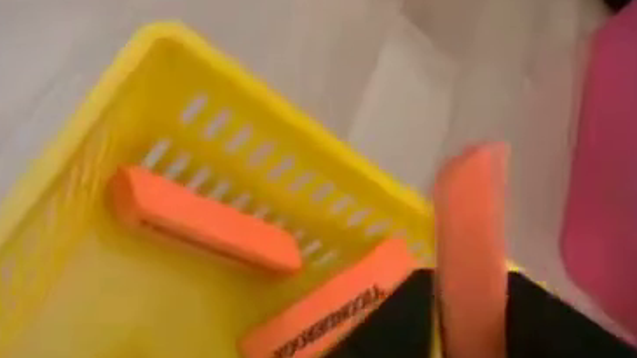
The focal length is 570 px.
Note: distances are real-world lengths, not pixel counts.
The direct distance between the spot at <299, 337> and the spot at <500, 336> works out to 0.096 m.
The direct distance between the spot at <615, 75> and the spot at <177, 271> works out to 0.311 m.
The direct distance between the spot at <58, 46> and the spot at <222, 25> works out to 0.059 m.
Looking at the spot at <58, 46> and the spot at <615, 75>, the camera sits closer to the spot at <58, 46>.
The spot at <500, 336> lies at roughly 0.086 m from the camera.
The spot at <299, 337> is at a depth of 0.173 m.
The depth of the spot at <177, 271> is 0.179 m.
